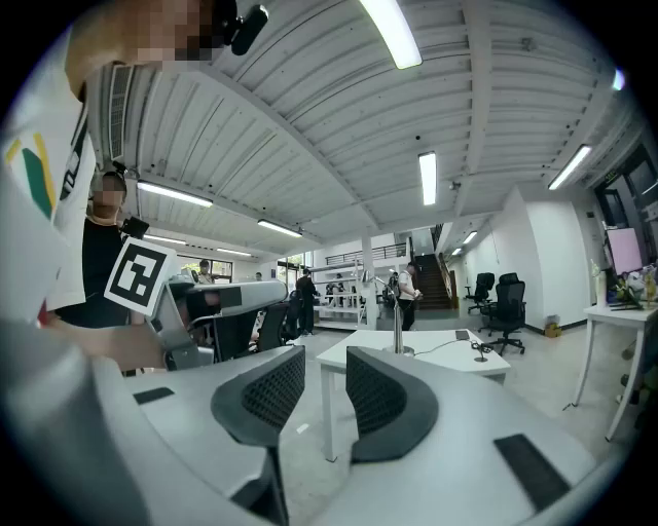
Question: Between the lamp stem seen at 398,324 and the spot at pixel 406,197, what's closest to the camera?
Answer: the lamp stem seen at 398,324

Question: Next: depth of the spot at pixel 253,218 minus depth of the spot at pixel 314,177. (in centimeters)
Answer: 79 cm

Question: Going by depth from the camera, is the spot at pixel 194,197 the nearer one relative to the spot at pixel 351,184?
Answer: yes

